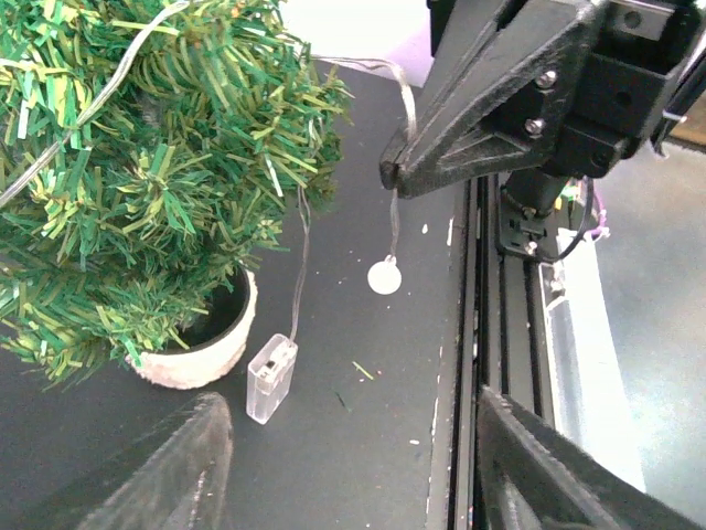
How far do I need to slide sideways to line up with the pot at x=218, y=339? 9.1 centimetres to the left
Say the depth of the pot. 28.1 centimetres
